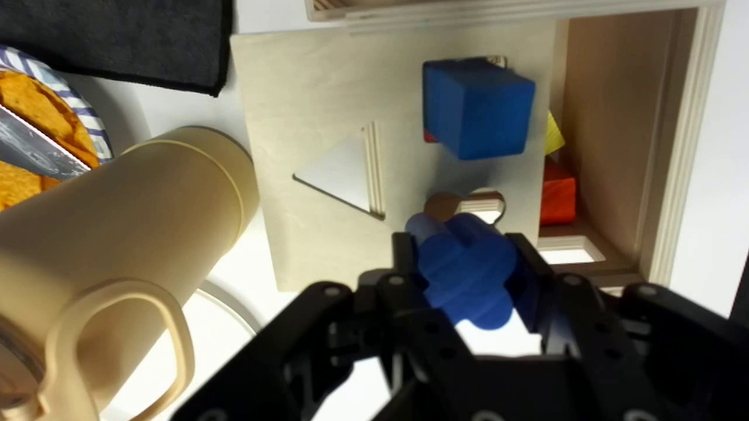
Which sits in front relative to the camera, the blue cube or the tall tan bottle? The closer one is the blue cube.
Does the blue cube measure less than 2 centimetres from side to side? no
